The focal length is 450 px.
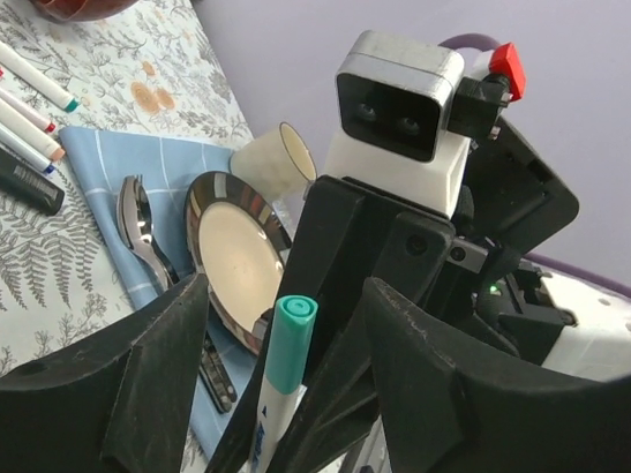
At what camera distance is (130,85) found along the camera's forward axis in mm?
465

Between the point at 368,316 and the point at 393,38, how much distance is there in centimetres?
9.8

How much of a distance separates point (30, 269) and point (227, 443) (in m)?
0.201

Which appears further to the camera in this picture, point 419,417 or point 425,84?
point 425,84

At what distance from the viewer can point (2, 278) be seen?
26.0 cm

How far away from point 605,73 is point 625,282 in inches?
10.84

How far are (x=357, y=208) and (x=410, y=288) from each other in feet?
0.121

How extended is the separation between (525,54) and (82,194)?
1.937 ft

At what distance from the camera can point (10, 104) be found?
31.0cm

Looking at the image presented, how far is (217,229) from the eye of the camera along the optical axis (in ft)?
1.569

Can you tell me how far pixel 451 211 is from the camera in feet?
0.621

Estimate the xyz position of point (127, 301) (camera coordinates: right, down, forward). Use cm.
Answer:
(-14.5, 5.0, 34.0)

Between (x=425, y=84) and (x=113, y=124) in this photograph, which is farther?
(x=113, y=124)

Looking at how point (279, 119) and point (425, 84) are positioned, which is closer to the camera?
point (425, 84)

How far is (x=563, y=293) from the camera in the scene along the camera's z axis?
11.37 inches

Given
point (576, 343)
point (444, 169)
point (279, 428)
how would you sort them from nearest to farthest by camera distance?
point (279, 428) → point (444, 169) → point (576, 343)

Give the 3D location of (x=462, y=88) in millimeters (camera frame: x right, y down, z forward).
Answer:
(51, -52, 159)

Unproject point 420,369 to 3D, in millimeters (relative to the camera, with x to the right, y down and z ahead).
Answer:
(20, 26, 89)

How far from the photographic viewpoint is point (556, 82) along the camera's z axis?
62.1 centimetres

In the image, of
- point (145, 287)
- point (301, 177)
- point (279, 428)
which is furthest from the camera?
point (301, 177)

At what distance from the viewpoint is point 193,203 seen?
433mm

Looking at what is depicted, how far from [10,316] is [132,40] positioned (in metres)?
0.372

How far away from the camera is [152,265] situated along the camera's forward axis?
0.367 m
